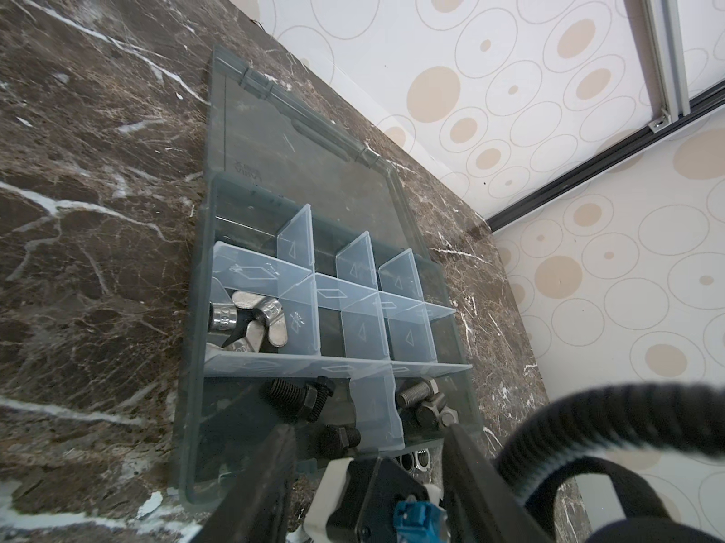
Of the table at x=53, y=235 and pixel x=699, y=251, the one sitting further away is pixel x=699, y=251.
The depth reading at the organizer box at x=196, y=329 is 17.7 cm.
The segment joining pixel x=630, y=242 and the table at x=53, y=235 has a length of 91.6 cm.
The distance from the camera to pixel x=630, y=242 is 66.6 cm.
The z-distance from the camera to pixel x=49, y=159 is 20.0 cm.
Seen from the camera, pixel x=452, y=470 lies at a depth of 8.3 cm.
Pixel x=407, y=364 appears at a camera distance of 27.3 cm.
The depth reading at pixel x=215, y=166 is 28.7 cm.
